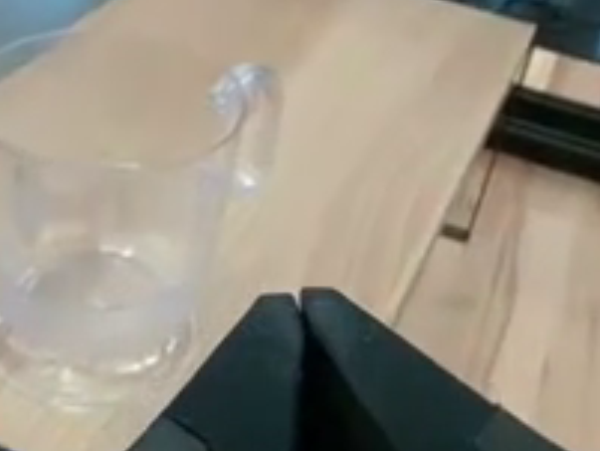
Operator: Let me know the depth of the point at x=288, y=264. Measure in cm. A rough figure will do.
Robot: 33 cm from the camera.
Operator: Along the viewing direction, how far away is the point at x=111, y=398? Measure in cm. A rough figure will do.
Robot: That's 27 cm.
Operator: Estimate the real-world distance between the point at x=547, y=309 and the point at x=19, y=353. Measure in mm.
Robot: Approximately 368 mm.
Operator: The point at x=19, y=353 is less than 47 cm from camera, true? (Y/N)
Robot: Y.
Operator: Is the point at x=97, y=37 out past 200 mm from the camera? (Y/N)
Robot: Y.
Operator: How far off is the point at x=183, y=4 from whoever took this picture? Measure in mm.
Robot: I'd estimate 481 mm.
